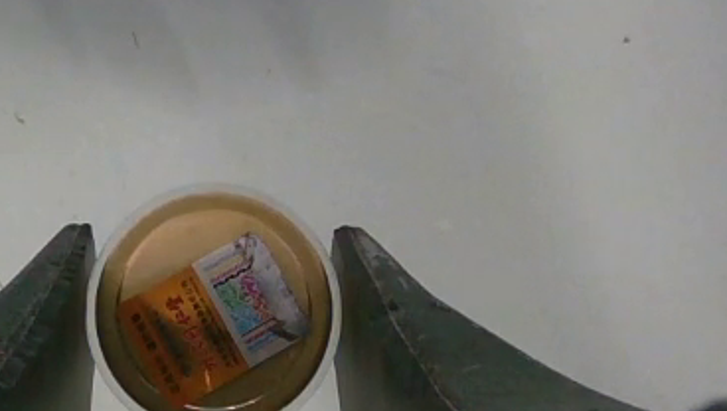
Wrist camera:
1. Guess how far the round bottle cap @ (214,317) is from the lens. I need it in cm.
approx. 12.7 cm
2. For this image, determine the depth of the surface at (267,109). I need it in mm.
approx. 174 mm
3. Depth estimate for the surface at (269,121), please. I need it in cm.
approx. 17.5 cm
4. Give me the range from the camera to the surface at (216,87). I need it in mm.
approx. 172 mm
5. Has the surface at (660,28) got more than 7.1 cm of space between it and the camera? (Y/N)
Y
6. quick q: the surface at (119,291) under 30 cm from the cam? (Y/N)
Y
